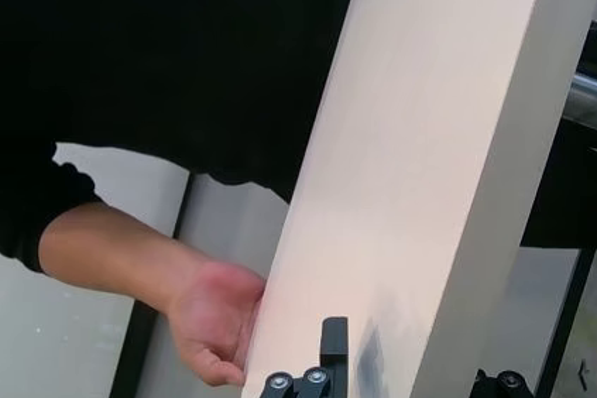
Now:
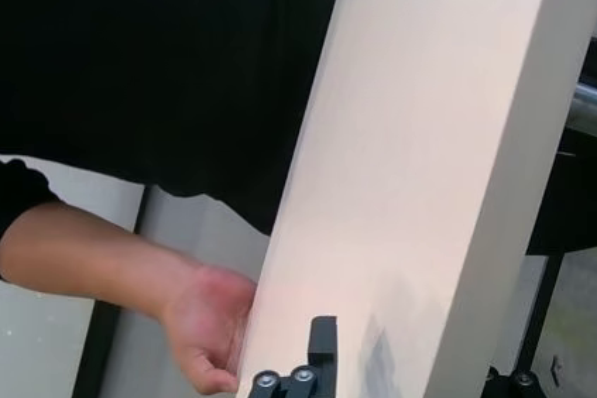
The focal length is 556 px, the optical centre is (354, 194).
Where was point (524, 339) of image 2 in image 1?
[551, 343]
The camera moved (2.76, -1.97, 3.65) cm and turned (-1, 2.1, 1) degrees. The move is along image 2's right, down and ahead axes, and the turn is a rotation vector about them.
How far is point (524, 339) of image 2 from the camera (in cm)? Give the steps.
In image 1: (551, 343)
Lens distortion: small
Without the rotation = (551, 343) rotated by (1, -2.1, -1) degrees = (530, 328)
Disparity in y = 328 - 339 = -11 px
Pixels from centre = 328 - 194 = 134 px
Depth = (focal length * move down - pixels from centre * move ahead) / disparity = (556 * (-1.97) - 134 * 3.65) / (-11) = (-1095.32 - 489.1) / (-11) = -1584.42 / (-11) = 144.0 cm
